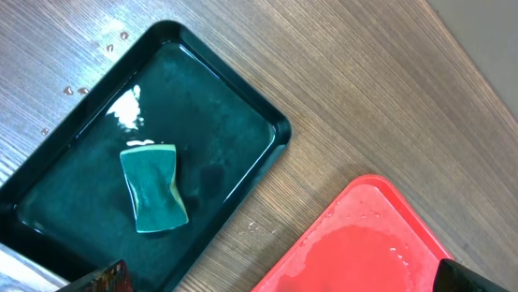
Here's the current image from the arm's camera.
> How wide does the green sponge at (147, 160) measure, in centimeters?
roughly 4.4 cm
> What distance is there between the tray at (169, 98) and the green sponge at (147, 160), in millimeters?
roughly 79 mm
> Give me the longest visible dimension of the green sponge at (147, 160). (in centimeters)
roughly 9.1 cm
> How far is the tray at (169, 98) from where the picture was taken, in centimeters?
roughly 34.6 cm
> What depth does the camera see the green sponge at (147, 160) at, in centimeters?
roughly 31.3 cm
